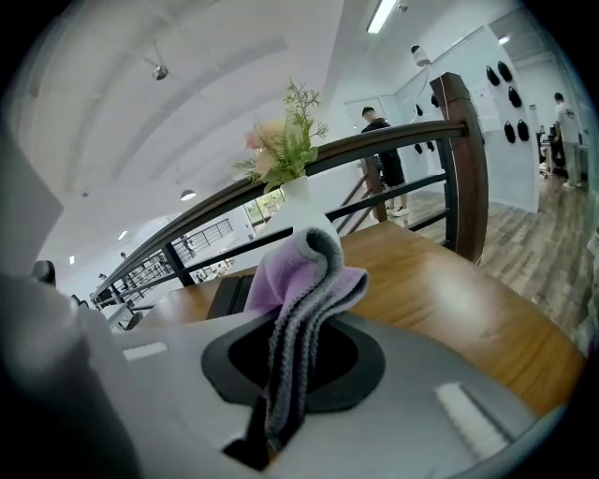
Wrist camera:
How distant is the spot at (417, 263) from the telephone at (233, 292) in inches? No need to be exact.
14 inches or so.
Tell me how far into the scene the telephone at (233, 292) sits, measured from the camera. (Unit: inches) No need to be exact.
The depth is 8 inches.
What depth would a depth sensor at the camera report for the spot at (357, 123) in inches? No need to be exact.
Roughly 106 inches.
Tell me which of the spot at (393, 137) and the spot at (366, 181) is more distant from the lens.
It's the spot at (366, 181).
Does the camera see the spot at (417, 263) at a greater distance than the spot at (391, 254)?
no
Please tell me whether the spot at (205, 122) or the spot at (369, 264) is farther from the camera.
The spot at (205, 122) sits farther back.
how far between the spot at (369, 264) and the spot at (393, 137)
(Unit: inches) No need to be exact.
About 20 inches apart.
